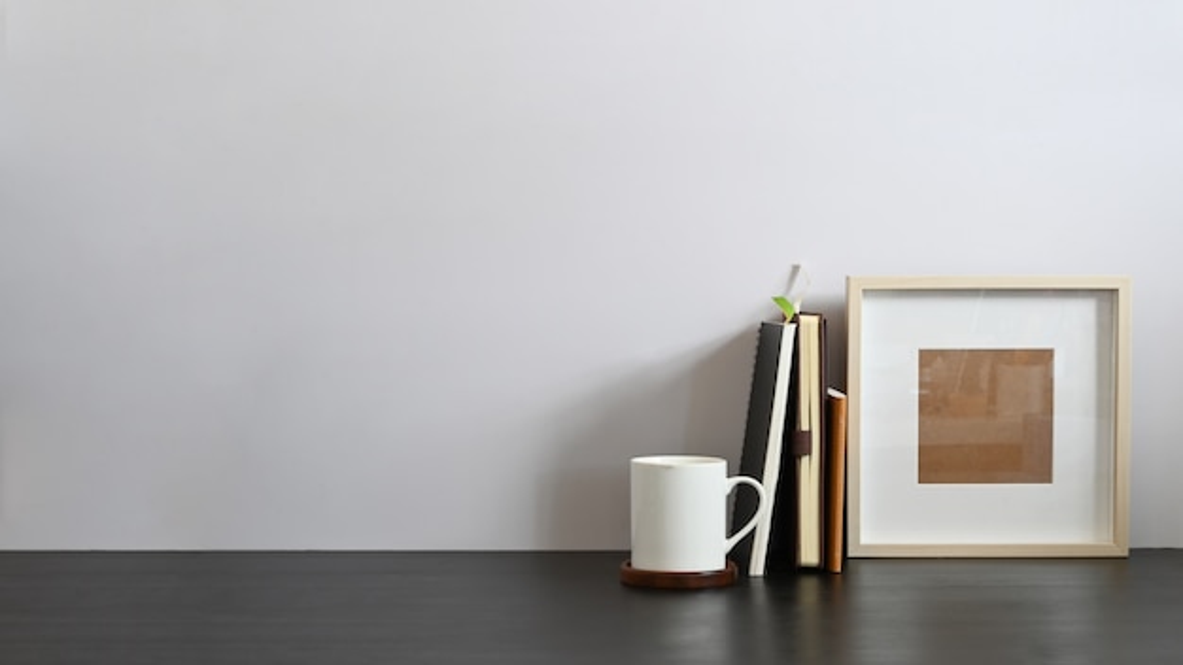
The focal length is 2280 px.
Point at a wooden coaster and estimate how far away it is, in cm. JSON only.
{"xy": [679, 579], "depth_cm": 182.5}
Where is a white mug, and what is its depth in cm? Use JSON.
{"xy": [683, 512], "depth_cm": 184.2}
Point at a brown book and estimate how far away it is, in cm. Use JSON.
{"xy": [836, 480], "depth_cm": 190.8}
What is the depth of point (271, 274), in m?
2.017
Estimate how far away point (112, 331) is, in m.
2.018
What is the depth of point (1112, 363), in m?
1.981
